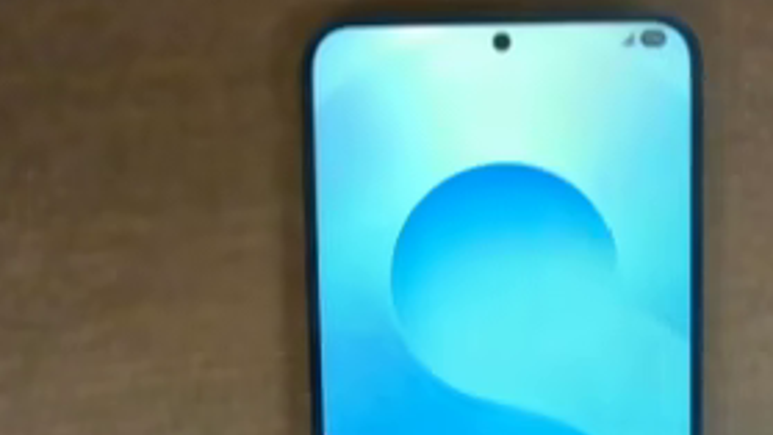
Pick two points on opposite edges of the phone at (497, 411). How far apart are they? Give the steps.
Physical size ≈ 7.5 cm
Opposite edges: (314, 411), (696, 411)
Size in the image = 696 − 314 = 382 px
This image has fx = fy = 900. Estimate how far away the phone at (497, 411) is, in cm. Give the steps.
Depth = focal length × physical size / size in the image = 900 × 7.5 / 382 = 17.7 cm
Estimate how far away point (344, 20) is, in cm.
17.0
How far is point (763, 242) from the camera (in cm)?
18.4
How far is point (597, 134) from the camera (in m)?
0.17
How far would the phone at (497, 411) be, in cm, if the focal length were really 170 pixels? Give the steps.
Depth = focal length × physical size / size in the image = 170 × 7.5 / 382 = 3.3 cm
